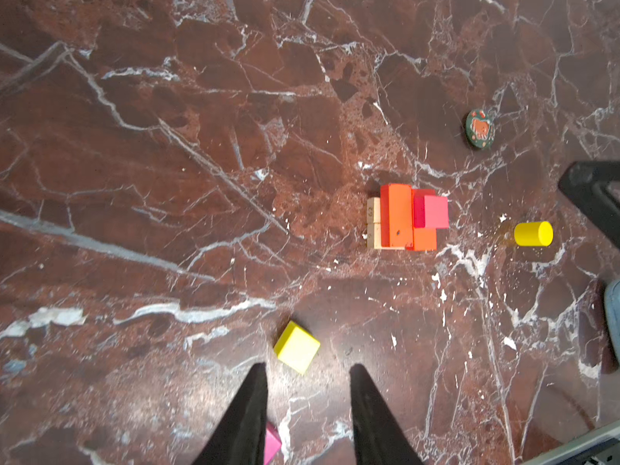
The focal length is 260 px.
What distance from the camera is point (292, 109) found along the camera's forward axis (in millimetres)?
259

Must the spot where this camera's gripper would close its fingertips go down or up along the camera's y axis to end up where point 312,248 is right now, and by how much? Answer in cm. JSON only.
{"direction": "up", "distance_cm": 3.6}

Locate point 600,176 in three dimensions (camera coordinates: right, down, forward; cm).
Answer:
(14.4, -2.6, 12.8)

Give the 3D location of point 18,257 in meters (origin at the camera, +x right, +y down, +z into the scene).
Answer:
(-0.207, 0.016, 0.186)

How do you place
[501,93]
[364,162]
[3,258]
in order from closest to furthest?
1. [3,258]
2. [364,162]
3. [501,93]

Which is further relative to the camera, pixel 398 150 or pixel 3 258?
pixel 398 150

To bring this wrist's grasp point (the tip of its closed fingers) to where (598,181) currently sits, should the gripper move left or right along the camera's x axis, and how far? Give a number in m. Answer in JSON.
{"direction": "right", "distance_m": 0.144}

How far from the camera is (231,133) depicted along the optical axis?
0.783 ft

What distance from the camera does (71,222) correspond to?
197 millimetres

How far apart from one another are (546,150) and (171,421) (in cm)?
57.0

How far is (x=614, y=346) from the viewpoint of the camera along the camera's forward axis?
16.60 inches

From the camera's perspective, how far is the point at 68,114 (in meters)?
0.199

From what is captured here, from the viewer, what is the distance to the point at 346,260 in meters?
0.272

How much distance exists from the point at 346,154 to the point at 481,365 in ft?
0.992

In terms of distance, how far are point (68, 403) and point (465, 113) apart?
486 mm

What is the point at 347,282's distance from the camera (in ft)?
0.893

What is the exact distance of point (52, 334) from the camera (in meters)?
0.191

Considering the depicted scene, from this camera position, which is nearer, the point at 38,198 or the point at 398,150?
the point at 38,198

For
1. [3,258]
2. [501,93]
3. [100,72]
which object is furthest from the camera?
[501,93]

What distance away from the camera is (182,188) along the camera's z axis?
223mm

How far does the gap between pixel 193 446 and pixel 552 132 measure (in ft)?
1.956

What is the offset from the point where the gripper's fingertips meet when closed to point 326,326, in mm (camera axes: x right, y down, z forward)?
(16, 37, 169)

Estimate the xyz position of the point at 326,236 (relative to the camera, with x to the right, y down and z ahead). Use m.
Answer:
(0.016, 0.004, 0.266)

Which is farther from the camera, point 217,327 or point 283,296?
point 283,296

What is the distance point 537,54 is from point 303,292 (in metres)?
0.491

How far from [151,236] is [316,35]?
24.4 cm

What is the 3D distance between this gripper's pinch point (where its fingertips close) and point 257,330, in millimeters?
157
